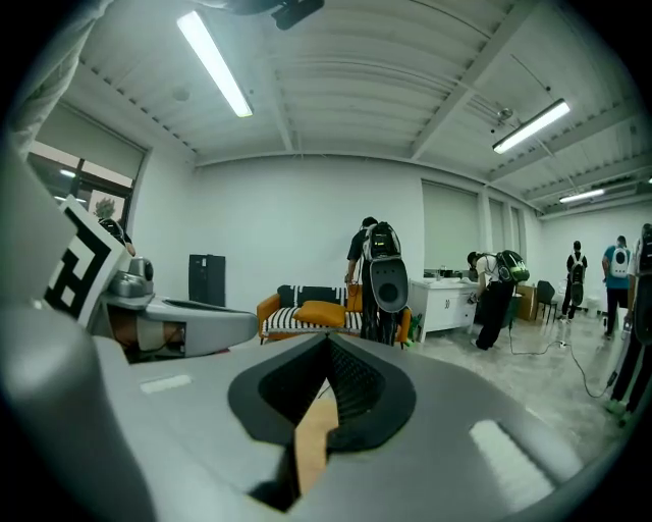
the point at (x=417, y=144) distance from viewpoint	1.70 meters.
true distance the point at (x=417, y=144) to the point at (x=443, y=321)	2.45 meters.
the point at (x=330, y=179) distance from viewpoint	2.15 meters.
depth to the point at (x=463, y=224)	2.24 meters.
